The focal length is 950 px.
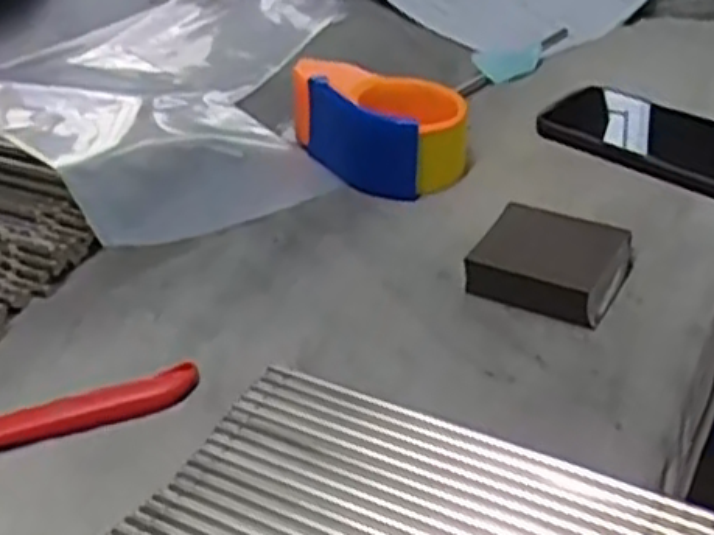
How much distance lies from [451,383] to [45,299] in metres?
0.25

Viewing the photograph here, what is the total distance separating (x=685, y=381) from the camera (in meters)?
0.48

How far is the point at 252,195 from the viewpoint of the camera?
643mm

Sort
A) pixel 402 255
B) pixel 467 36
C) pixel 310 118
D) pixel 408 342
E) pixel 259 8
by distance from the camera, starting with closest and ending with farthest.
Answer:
pixel 408 342 → pixel 402 255 → pixel 310 118 → pixel 467 36 → pixel 259 8

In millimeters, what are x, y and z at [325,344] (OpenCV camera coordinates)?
(-17, 43, 524)

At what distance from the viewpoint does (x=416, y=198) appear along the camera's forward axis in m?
0.63

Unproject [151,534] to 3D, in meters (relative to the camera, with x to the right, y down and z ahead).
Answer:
(-0.090, 0.117, 0.418)

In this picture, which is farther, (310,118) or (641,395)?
(310,118)

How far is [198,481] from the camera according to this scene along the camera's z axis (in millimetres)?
441

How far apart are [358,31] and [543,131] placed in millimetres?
256

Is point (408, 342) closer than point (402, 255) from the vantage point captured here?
Yes

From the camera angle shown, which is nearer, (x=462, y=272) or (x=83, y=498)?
(x=83, y=498)

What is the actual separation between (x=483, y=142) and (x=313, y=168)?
5.19 inches

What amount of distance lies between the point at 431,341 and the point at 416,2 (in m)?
0.48

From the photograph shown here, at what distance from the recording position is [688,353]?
1.637 ft

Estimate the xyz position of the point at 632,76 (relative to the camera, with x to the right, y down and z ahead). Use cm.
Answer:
(25.2, -17.4, 86.6)

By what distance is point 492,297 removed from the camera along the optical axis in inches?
21.27

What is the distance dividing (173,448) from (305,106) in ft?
1.00

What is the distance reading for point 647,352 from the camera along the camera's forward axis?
502 millimetres

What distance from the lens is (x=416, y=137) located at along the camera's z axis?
60.7 centimetres

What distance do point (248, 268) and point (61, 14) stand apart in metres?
0.64

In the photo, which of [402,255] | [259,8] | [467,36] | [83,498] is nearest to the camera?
[83,498]

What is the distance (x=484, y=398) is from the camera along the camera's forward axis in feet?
1.57
